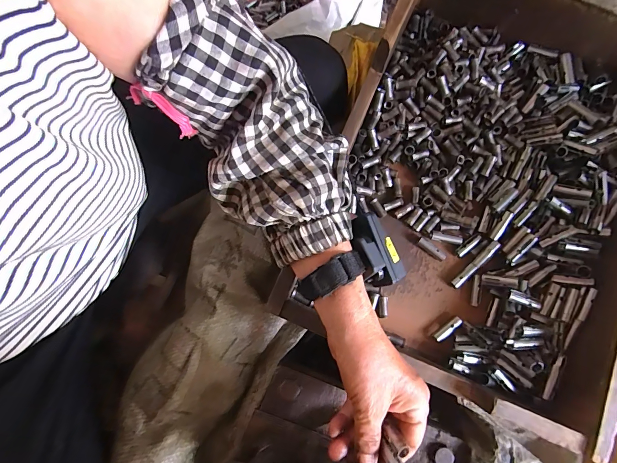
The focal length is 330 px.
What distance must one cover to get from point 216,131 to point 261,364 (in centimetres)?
25.2

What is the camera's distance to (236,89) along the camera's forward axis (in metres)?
0.245

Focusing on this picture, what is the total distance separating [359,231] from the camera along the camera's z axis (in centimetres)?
30.6

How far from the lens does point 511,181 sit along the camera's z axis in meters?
0.385

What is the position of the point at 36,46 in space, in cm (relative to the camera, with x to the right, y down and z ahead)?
(-14.4, -9.8, 18.1)

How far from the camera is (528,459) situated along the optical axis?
1.061 ft

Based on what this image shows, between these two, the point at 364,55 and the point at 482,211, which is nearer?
the point at 482,211

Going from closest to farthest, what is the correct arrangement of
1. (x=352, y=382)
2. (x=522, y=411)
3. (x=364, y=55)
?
(x=352, y=382)
(x=522, y=411)
(x=364, y=55)

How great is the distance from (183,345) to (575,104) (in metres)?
0.533

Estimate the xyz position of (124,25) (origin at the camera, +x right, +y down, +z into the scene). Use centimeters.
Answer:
(-10.7, -12.1, 19.6)

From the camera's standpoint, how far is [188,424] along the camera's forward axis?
35.2cm

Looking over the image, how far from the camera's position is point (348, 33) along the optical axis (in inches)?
19.65

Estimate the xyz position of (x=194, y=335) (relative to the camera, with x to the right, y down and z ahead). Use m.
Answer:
(-0.123, 0.114, 0.372)

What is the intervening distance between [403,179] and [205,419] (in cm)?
35.7

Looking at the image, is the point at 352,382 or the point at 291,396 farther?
the point at 291,396

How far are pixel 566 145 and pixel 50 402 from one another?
24.39 inches

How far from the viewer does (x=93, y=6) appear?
7.20 inches

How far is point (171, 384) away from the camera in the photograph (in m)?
0.369

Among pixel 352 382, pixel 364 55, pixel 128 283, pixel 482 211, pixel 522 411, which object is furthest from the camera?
pixel 128 283

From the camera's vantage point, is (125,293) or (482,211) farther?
(125,293)

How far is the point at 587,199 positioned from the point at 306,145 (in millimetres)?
315

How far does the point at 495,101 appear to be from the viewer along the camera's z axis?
382mm

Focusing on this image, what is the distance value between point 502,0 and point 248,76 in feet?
1.142
